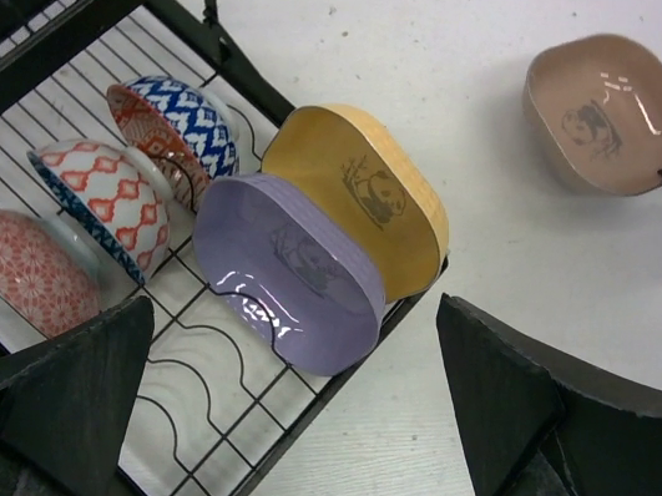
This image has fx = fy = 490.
Prompt: Judge whether the spot at pixel (631, 137) lies more than 25 cm away from the camera.
Response: Yes

Prompt: Let me know whether the spot at pixel (333, 470) is farther from the camera than 57 cm.
Response: No

Prompt: Depth-wise, which is further back, the spot at pixel (104, 439) or the spot at pixel (615, 249)?
Response: The spot at pixel (615, 249)

Prompt: Work out which of the spot at pixel (513, 384) and the spot at pixel (109, 122) is closer to the camera.
Response: The spot at pixel (513, 384)

Prompt: Find the depth of the spot at pixel (552, 67). [centimetres]
Response: 45.8 cm

